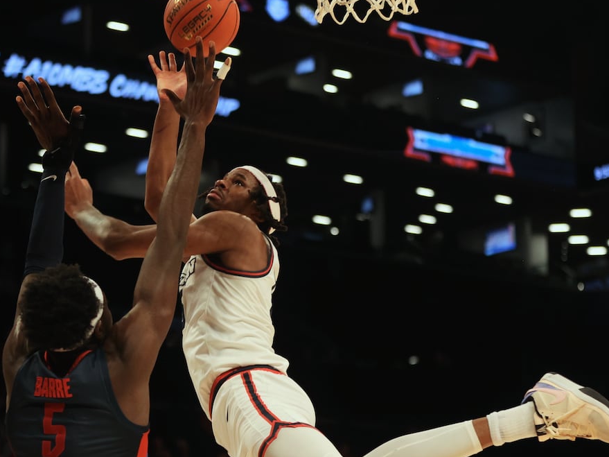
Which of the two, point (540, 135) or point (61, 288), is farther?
point (540, 135)

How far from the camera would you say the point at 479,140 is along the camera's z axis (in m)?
28.7

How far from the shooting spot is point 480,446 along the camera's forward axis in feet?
15.6

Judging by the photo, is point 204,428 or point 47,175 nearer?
point 47,175

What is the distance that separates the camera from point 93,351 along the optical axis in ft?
11.5

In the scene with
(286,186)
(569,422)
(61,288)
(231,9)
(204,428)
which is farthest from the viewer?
(286,186)

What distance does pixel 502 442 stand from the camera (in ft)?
15.8

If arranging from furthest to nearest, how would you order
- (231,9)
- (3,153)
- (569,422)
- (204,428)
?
(3,153) → (204,428) → (231,9) → (569,422)

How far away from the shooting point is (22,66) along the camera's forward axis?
863 inches

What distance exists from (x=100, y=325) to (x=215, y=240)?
1.79 meters

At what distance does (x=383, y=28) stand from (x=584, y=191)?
6.49m

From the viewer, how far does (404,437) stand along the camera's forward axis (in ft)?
15.9

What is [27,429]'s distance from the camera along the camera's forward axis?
345cm

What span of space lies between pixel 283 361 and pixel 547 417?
49.7 inches

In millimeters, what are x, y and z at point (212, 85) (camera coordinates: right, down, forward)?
(-327, -506, 4229)

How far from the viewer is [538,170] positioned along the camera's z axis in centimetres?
2952

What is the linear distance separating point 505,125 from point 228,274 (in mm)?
28534

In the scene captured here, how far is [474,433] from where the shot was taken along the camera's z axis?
4.76 metres

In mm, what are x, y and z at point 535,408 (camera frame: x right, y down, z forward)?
(929, 721, 4785)

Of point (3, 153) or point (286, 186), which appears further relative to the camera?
point (286, 186)

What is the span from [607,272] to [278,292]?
30.0 feet

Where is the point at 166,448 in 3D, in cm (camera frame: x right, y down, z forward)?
(-212, 338, 1828)

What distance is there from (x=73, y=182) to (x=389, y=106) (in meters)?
25.2
